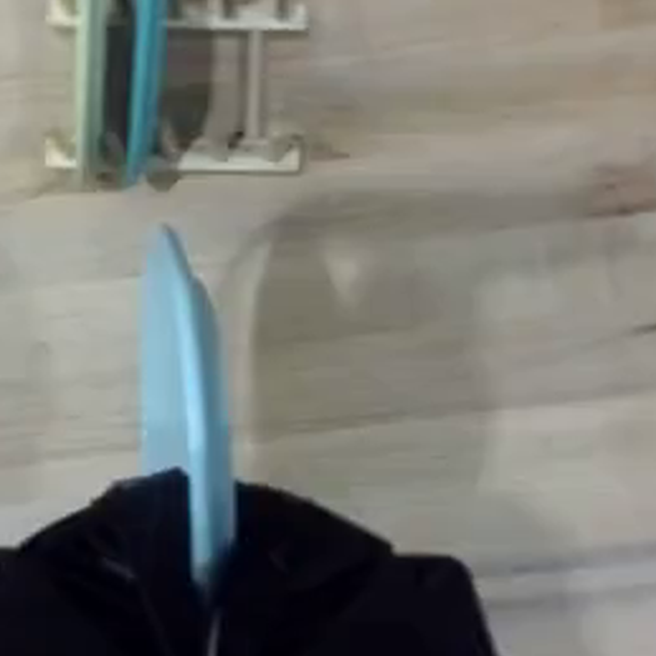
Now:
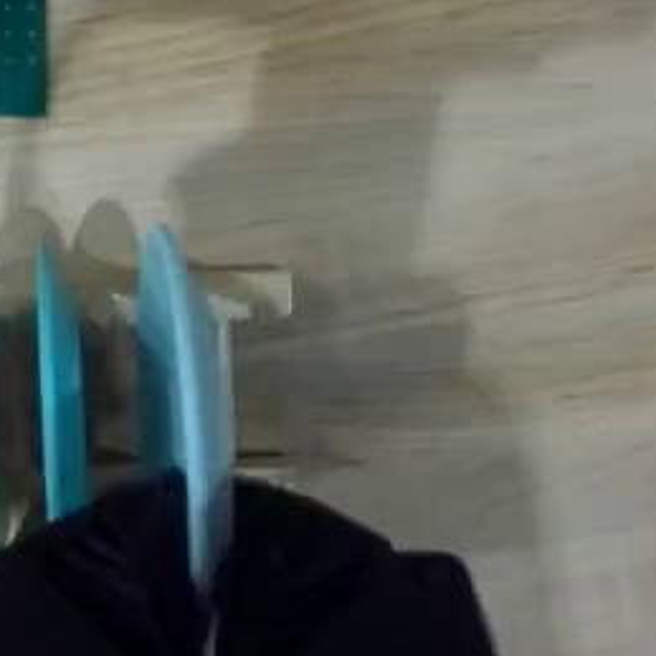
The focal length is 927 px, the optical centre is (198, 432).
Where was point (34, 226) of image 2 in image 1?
out of view
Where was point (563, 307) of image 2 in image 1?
[500, 49]
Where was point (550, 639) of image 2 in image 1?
[486, 308]
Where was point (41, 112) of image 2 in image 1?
out of view
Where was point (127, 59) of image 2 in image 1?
out of view
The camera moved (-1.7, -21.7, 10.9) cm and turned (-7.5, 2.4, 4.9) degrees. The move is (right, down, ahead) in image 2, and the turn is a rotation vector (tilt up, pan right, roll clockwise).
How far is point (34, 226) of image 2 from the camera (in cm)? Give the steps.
In image 1: out of view, so can't triangulate
Depth ≈ 31.8 cm
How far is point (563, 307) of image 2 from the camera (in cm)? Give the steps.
In image 1: (500, 49)
Lens distortion: small
Corrected for the turn = (500, 49) rotated by (7.5, -2.4, -4.9) degrees = (436, -121)
Parallax in y = -121 - 307 = -428 px
Pixels from centre = -121 - 432 = -553 px
Depth = (focal length × move down - pixels from centre × move ahead) / parallax = (927 × (-21.7) - (-553) × 10.9) / (-428) = (-20115.9 - (-6027.7)) / (-428) = -14088.2 / (-428) = 32.9 cm
